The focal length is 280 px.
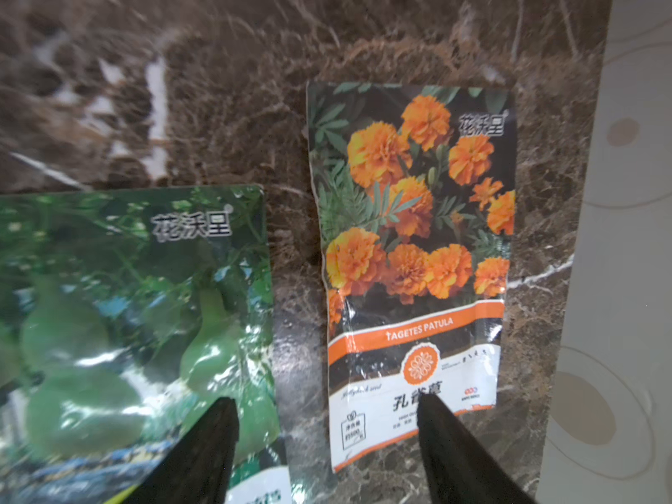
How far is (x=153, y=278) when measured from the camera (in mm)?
105

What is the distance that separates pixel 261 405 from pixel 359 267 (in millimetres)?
75

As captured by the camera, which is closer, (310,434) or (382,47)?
(382,47)

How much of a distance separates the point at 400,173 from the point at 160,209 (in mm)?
102

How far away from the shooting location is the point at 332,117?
0.115 meters

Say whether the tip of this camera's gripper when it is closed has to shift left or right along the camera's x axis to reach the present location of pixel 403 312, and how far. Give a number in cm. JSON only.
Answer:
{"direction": "right", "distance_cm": 3.8}

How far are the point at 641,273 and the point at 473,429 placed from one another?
16.5 cm

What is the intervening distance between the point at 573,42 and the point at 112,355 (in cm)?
26.1

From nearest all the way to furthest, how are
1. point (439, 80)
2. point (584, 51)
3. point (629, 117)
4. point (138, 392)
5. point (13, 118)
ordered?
1. point (13, 118)
2. point (138, 392)
3. point (439, 80)
4. point (584, 51)
5. point (629, 117)

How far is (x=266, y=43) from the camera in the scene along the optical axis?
0.347 feet

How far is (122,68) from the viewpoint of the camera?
9.2cm

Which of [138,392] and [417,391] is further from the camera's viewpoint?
[417,391]

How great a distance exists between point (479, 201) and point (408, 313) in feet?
0.224

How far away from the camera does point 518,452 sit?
0.215 meters

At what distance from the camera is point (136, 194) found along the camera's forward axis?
0.098m

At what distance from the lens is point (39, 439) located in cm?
10.3

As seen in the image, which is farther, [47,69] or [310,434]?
[310,434]

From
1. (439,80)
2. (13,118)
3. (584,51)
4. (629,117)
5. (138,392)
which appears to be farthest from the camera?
(629,117)

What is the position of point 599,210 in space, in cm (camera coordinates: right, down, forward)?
(21.1, -3.1, 23.3)

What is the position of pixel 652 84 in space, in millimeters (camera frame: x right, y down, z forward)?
(214, -105, 197)

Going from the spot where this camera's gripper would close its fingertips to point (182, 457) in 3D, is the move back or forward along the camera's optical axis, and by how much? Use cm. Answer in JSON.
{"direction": "back", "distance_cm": 2.9}

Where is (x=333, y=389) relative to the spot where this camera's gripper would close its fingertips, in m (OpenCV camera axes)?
(0.002, 0.014, 0.046)

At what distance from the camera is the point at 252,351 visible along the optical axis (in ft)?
0.406

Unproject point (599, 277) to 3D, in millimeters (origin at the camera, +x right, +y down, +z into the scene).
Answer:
(217, 19, 239)

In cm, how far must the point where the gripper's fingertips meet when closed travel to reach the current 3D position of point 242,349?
4.8

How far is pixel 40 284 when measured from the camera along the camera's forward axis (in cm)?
9.4

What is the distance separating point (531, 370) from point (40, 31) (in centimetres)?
29.1
